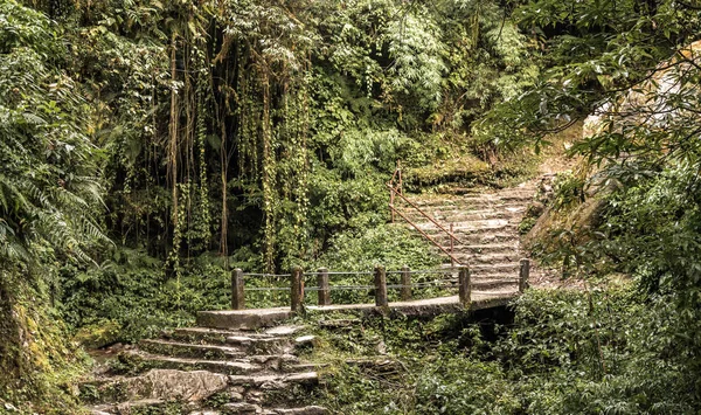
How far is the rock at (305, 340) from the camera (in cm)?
975.8
